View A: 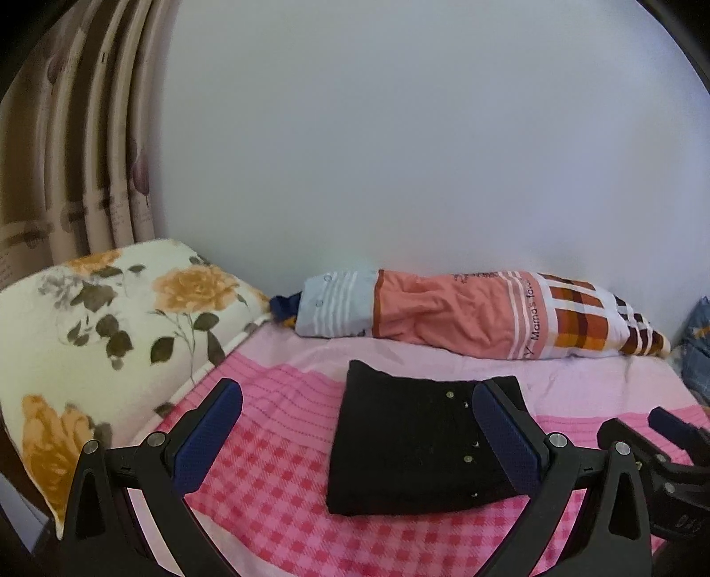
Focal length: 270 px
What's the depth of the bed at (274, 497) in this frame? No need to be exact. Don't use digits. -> Twenty-four centimetres.
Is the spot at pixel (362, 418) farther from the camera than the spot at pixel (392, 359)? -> No.
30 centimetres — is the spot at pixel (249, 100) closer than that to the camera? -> No.
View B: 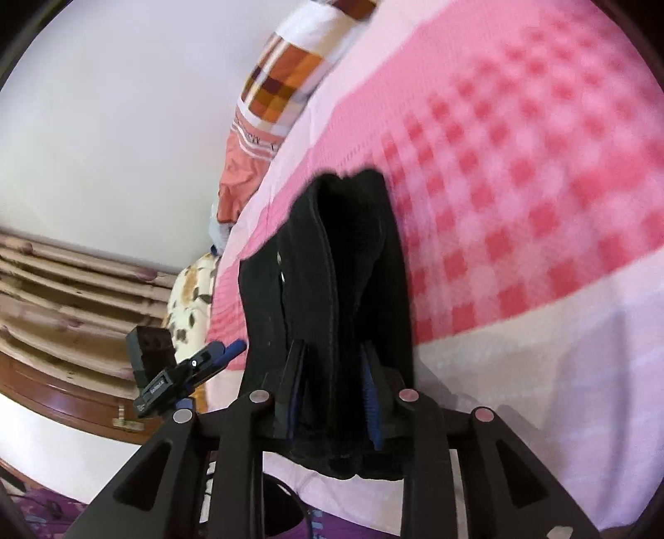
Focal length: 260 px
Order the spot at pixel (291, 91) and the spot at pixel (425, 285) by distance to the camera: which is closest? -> The spot at pixel (425, 285).
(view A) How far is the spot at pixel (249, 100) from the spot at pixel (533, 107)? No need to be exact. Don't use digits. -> Sixty-four centimetres.
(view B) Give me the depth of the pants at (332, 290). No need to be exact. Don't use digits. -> Twelve centimetres.
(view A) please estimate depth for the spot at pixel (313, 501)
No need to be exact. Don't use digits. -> Twenty-four centimetres.
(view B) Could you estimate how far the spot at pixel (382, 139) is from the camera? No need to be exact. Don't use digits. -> Nineteen centimetres.
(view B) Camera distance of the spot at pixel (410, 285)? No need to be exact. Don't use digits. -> Fifteen centimetres.
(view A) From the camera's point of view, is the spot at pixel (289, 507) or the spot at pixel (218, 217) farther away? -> The spot at pixel (218, 217).
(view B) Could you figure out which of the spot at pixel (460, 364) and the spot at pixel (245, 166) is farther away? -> The spot at pixel (245, 166).
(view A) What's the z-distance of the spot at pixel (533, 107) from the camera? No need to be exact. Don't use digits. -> Thirty-seven centimetres.
